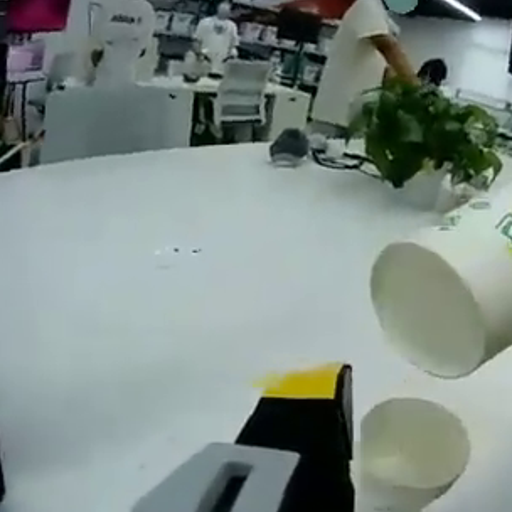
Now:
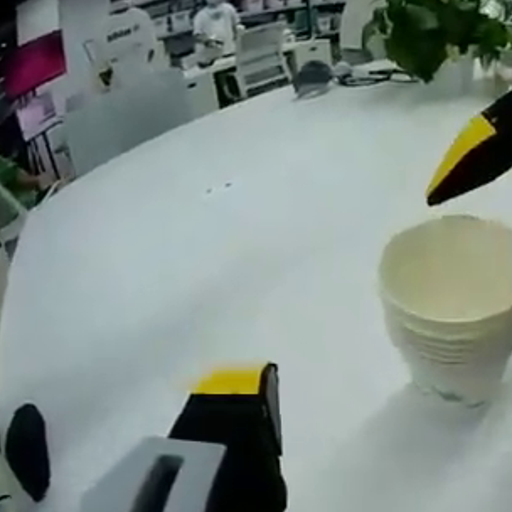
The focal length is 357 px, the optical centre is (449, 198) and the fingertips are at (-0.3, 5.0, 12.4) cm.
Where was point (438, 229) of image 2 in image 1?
[399, 408]
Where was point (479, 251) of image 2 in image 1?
[426, 432]
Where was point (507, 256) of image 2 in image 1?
[448, 443]
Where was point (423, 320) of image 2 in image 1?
[370, 473]
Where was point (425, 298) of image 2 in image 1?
[376, 455]
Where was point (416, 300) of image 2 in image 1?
[369, 454]
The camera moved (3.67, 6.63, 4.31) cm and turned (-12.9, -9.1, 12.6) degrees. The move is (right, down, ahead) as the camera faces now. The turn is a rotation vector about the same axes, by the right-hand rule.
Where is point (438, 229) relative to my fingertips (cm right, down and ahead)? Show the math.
In image 1: (399, 408)
Lens distortion: too large to triangulate
Depth by eye ~ 18.0 cm
Right of the camera = (x - centre x) * depth / focal length = (438 - 449) * 18.0 / 357 = -0.6 cm
Down from the camera = (y - centre y) * depth / focal length = (229 - 198) * 18.0 / 357 = 1.6 cm
From the fingertips = (right, down, depth) - fingertips = (-0.6, 1.6, 18.0) - (-0.3, 5.0, 12.4) = (-0.3, -3.4, 5.6) cm
Would the fingertips close on that exact spot? no
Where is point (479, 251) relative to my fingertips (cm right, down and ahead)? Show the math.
In image 1: (426, 432)
Lens distortion: too large to triangulate
Depth by eye ~ 17.0 cm
Right of the camera = (x - centre x) * depth / focal length = (479 - 449) * 17.0 / 357 = 1.4 cm
Down from the camera = (y - centre y) * depth / focal length = (251 - 198) * 17.0 / 357 = 2.5 cm
From the fingertips = (right, down, depth) - fingertips = (1.4, 2.5, 17.0) - (-0.3, 5.0, 12.4) = (1.7, -2.5, 4.6) cm
Would the fingertips close on that exact spot? no
